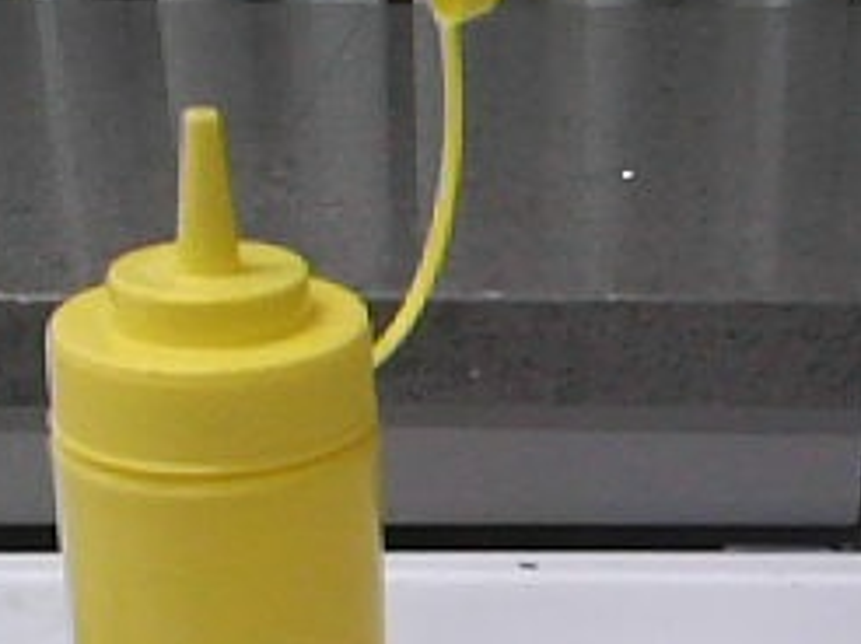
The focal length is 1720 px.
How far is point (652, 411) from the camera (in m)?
0.59
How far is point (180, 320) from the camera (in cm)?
31.1
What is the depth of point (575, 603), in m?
0.57
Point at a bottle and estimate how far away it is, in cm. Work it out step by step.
Location: (211, 369)
Edges: (57, 496), (380, 536)
Apparent size = √((380 − 57)² + (536 − 496)²) = 325 px
Actual size ≈ 6.1 cm
Depth = focal length × actual size / apparent size = 1720 × 6.1 / 325 = 32.3 cm
